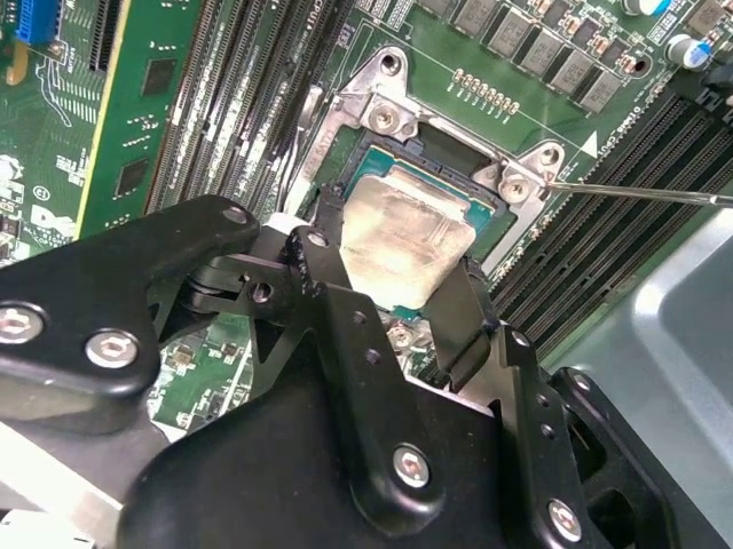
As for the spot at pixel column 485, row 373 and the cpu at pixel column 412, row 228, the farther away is the cpu at pixel column 412, row 228.
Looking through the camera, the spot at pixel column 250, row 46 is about 12 cm away.
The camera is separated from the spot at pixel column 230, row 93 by 13 cm.
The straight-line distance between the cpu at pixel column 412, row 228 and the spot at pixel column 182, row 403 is 14 cm.
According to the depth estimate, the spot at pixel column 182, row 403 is 21 cm from the camera.
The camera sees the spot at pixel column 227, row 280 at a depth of 10 cm.
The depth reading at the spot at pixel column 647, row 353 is 16 cm.
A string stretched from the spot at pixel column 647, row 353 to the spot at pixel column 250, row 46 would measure 16 cm.
